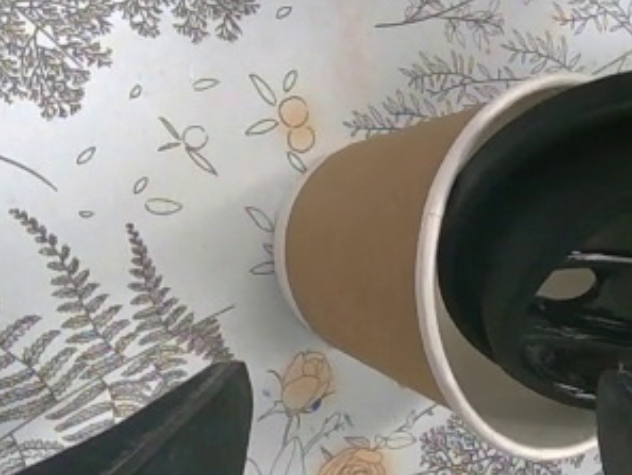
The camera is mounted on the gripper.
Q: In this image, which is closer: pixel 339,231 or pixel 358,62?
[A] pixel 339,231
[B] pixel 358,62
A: [A] pixel 339,231
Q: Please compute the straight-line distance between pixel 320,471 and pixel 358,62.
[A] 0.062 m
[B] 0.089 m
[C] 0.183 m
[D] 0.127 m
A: [D] 0.127 m
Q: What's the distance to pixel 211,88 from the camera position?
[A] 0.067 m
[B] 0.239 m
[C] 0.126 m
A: [B] 0.239 m
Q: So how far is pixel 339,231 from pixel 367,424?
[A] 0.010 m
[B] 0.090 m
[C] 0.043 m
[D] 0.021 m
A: [B] 0.090 m
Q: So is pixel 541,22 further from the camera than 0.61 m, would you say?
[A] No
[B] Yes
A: [A] No
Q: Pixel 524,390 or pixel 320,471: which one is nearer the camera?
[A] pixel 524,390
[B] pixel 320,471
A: [A] pixel 524,390
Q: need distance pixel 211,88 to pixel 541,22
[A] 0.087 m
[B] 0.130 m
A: [B] 0.130 m
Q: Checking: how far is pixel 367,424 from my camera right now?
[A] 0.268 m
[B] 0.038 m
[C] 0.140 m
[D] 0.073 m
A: [A] 0.268 m
